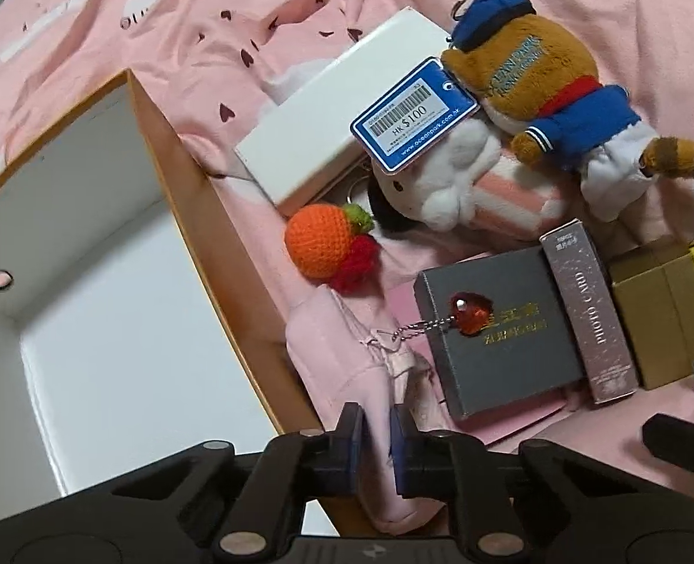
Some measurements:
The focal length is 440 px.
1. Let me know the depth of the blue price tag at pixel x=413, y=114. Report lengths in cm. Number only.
19.9
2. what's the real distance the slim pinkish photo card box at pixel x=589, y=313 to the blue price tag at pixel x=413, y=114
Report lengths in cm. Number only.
12.3
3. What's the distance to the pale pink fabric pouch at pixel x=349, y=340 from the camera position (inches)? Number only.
6.7
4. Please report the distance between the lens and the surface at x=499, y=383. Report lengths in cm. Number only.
18.3
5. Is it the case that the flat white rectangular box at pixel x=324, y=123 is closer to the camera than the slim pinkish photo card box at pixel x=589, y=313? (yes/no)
no
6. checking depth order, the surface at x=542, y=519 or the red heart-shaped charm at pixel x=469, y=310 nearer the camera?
surface at x=542, y=519
